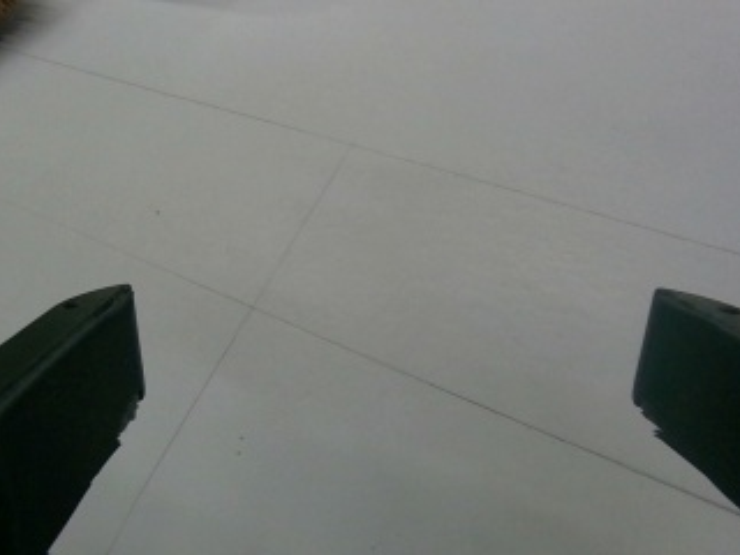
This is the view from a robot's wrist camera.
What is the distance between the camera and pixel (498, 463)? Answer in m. 0.169 metres
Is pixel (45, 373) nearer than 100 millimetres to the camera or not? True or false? true
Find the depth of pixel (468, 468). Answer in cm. 16.9 centimetres
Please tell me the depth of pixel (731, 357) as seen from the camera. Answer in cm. 7.4 centimetres
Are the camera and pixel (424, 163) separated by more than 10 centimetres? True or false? true
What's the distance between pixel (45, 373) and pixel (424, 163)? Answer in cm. 19.4 centimetres
